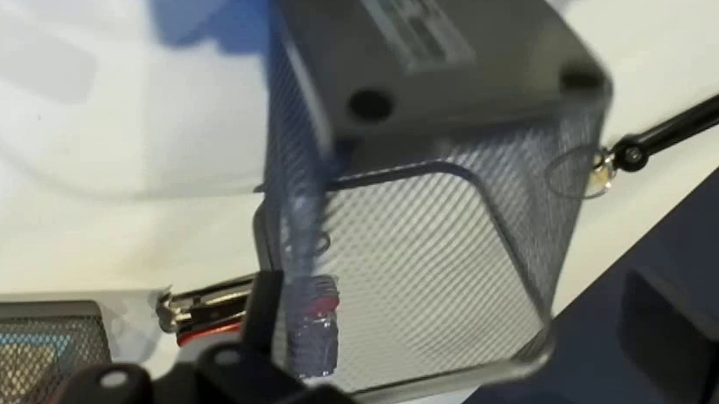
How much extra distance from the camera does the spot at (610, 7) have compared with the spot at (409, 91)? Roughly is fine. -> 9 cm
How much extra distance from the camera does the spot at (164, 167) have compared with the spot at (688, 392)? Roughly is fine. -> 10 cm
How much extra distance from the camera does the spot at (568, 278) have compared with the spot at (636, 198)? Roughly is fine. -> 9 cm
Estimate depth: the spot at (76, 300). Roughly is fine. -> 30 cm
